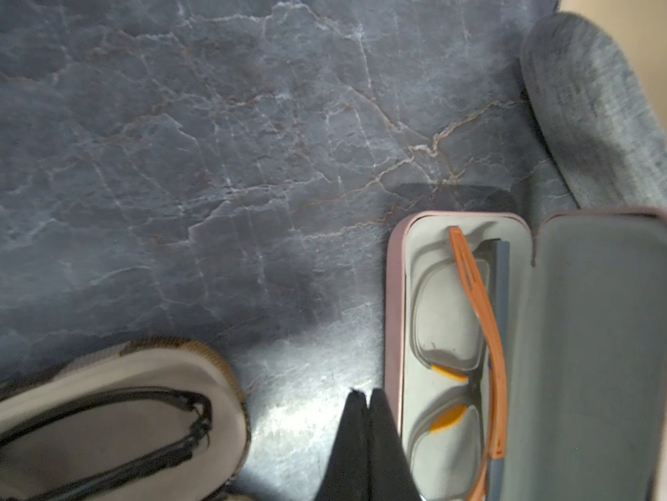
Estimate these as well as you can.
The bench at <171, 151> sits 104mm from the camera.
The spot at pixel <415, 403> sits 131mm from the camera.
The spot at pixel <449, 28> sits 119mm from the camera.
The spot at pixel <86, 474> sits 104mm from the camera.
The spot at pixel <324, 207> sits 117mm from the camera.
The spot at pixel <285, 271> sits 116mm from the camera.
